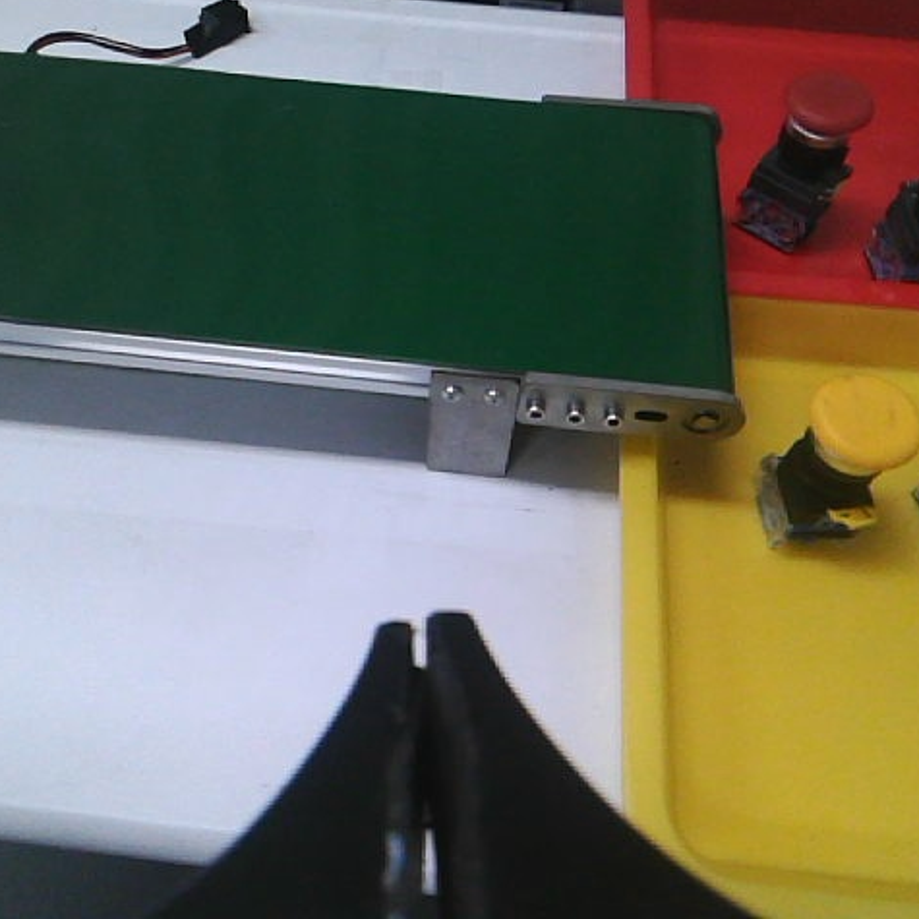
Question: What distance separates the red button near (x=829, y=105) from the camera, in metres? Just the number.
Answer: 0.412

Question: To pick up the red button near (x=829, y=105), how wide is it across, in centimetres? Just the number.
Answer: 3.5

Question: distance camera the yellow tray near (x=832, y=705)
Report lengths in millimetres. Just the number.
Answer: 350

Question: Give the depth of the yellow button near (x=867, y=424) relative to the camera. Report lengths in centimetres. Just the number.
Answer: 32.5

